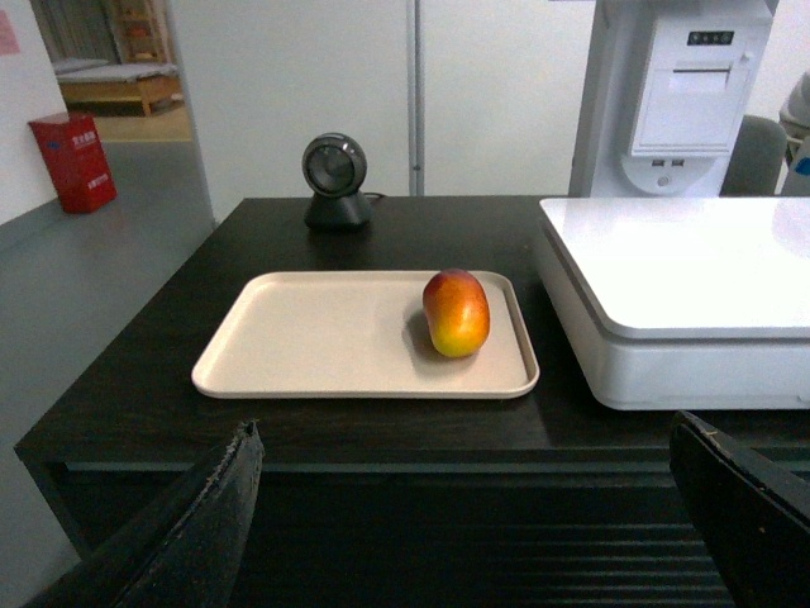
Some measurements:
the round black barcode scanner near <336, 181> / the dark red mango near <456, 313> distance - 36.5 centimeters
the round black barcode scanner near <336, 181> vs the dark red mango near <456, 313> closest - The dark red mango
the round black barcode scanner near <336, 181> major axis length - 13.3 centimeters
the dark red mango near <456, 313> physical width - 5.8 centimeters
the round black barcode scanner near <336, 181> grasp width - 8.1 centimeters
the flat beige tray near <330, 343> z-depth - 49.3 centimeters
